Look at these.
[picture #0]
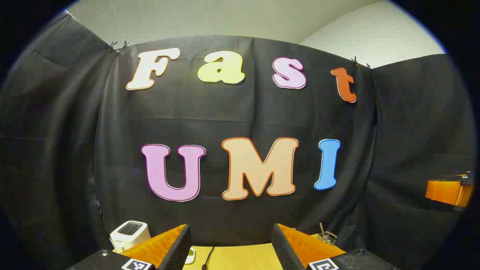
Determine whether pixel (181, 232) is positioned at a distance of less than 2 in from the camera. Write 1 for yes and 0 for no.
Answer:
0
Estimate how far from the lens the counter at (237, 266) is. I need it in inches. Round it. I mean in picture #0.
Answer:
Roughly 19 in.
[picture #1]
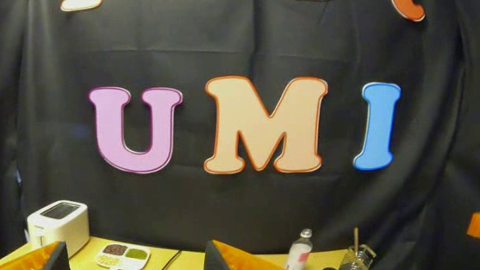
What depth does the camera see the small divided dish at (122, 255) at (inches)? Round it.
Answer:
Roughly 28 in.
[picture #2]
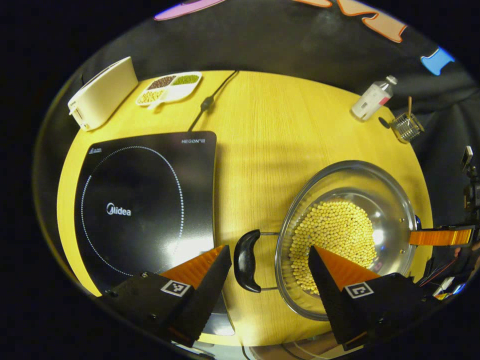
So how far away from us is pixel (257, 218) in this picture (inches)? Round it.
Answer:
Roughly 9 in.
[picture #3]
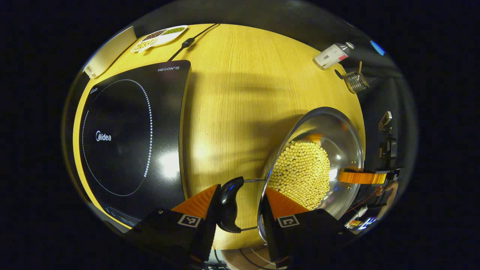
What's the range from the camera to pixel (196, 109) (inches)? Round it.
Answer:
Roughly 7 in.
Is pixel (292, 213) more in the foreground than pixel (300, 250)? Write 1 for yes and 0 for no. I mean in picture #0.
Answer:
0
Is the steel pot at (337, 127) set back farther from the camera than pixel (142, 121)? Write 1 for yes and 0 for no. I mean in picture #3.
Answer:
1
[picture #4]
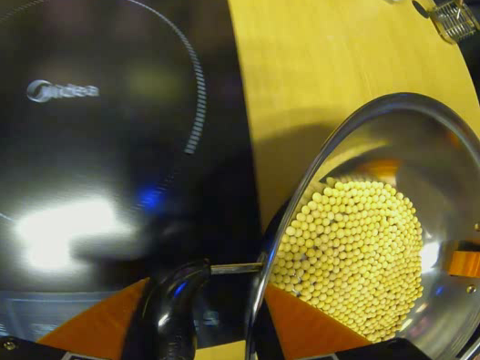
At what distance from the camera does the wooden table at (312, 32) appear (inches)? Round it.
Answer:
Roughly 12 in.
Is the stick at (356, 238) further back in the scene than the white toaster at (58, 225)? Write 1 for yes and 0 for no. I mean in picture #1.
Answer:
1
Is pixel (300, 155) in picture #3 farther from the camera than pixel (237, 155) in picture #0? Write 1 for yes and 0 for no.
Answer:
0
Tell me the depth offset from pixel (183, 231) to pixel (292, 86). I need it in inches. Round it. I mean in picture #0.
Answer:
Roughly 25 in.
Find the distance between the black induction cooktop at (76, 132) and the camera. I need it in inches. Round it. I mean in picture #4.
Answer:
Roughly 6 in.
